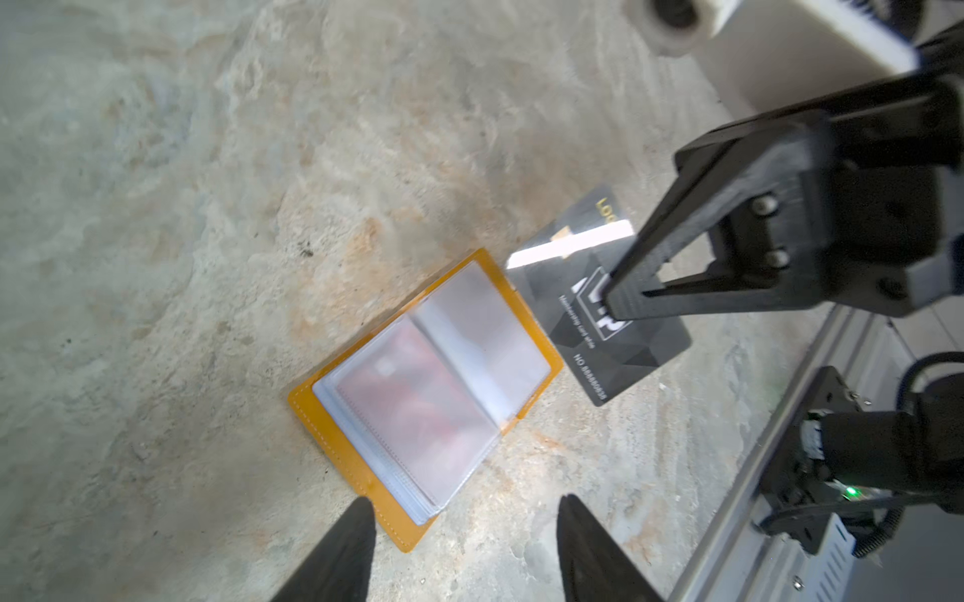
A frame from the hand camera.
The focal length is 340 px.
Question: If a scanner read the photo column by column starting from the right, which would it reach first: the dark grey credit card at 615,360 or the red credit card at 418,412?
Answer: The dark grey credit card.

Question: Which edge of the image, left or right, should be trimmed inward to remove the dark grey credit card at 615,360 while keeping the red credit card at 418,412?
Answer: Right.

